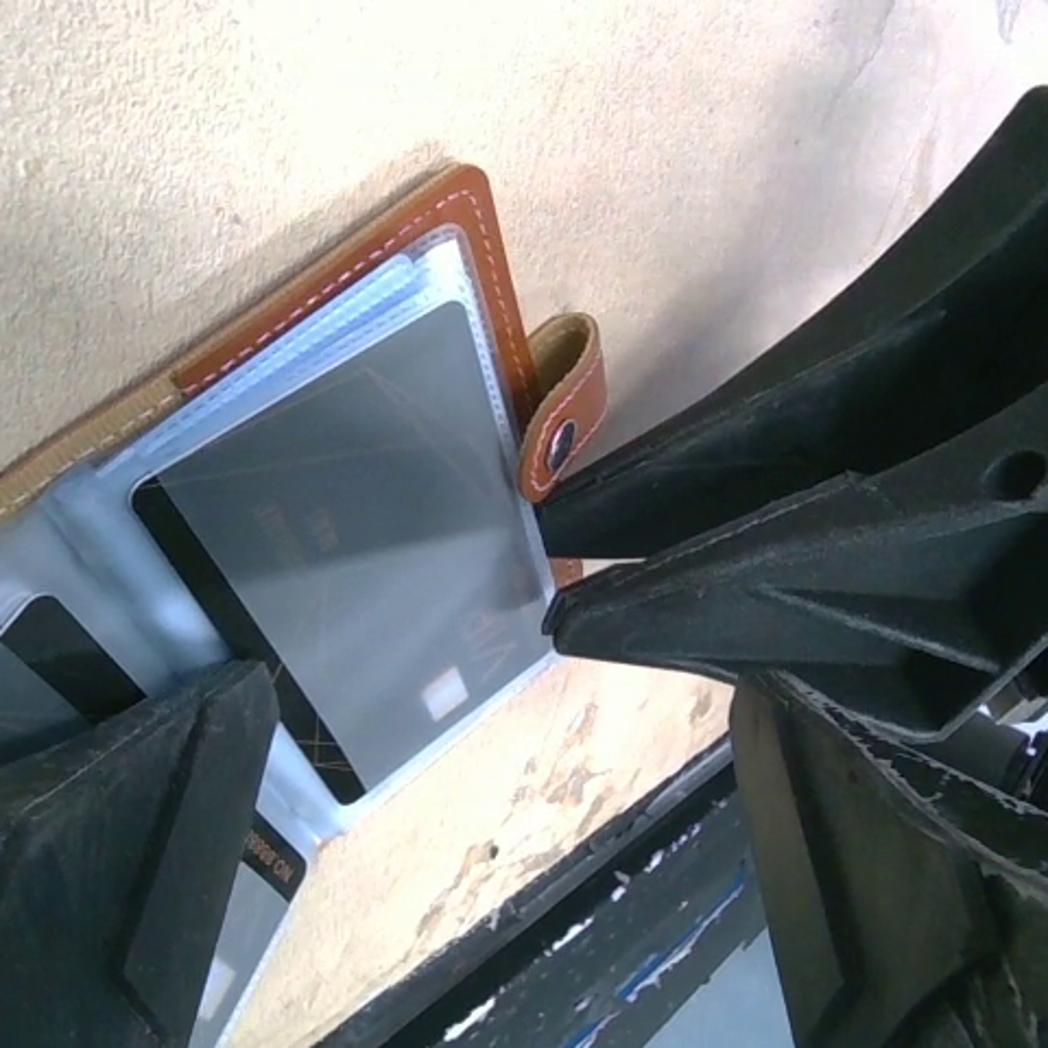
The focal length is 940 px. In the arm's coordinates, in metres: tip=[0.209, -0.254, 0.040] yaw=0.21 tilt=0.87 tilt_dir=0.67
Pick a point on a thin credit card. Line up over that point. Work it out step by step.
Thin credit card: at (335, 525)
Where the gripper would land: (385, 619)
Gap right in the image ≈ -0.009 m
Gap up in the image ≈ 0.022 m
Image right, in the arm's axes = (cos(yaw), sin(yaw)) = (cos(0.21), sin(0.21)) = (0.978, 0.208)
Image up, in the arm's axes = (-sin(yaw), cos(yaw)) = (-0.208, 0.978)
Move = gap right × image right + gap up × image up = -0.009 × (0.978, 0.208) + 0.022 × (-0.208, 0.978) = (-0.013, 0.020) m
Goal = tip + move = (0.209, -0.254) + (-0.013, 0.020) = (0.196, -0.234) m
Length of the move = √((-0.013)² + 0.020²) = 0.024 m
Lined up before moving (within 0.02 m)? 0.024 ≥ 0.02, so no
